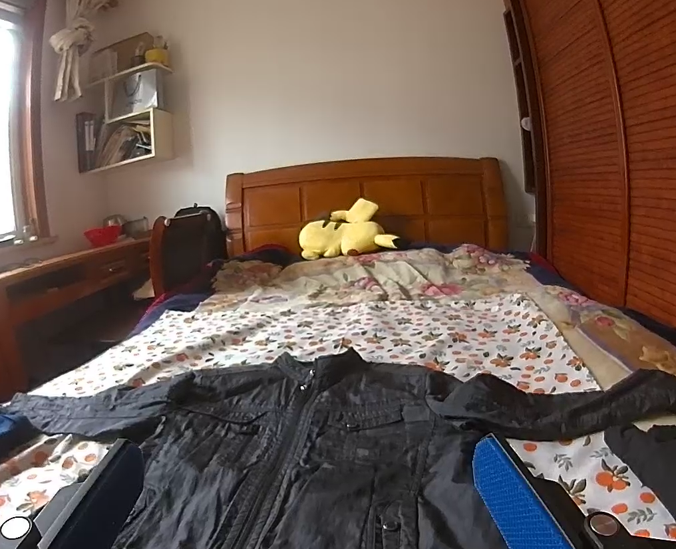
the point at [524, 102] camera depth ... 1.941 metres
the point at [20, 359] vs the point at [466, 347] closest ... the point at [466, 347]
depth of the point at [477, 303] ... 1.184 metres
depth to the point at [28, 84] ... 1.582 metres
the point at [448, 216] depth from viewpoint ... 2.068 metres
